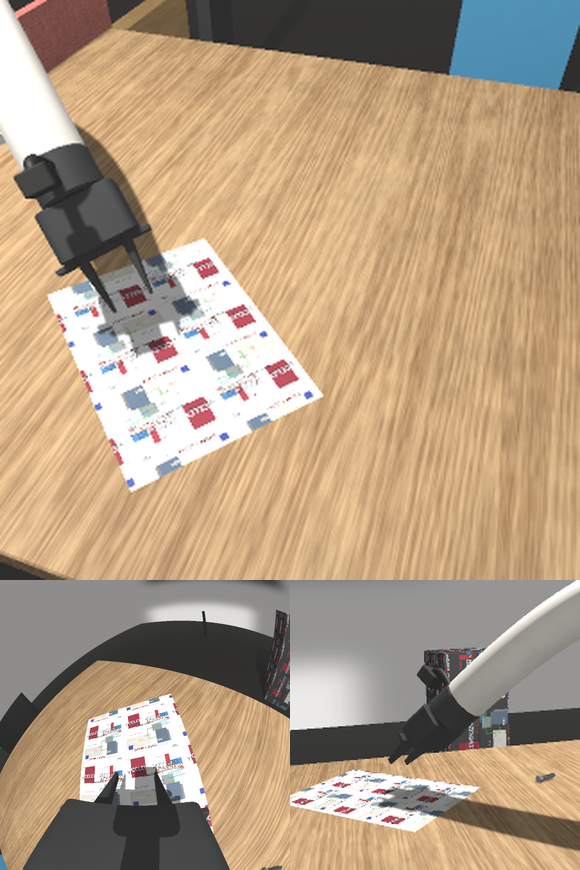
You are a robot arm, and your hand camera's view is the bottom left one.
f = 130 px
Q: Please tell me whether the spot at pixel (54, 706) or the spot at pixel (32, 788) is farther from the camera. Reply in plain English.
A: The spot at pixel (54, 706).
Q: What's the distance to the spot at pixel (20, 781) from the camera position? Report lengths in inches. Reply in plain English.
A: Estimated at 10.0 inches.
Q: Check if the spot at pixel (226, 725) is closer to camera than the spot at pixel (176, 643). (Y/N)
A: Y
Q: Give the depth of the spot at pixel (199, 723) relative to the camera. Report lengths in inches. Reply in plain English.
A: 8.3 inches, roughly.
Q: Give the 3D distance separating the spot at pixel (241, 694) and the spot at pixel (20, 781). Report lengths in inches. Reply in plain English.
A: Around 26.8 inches, point to point.
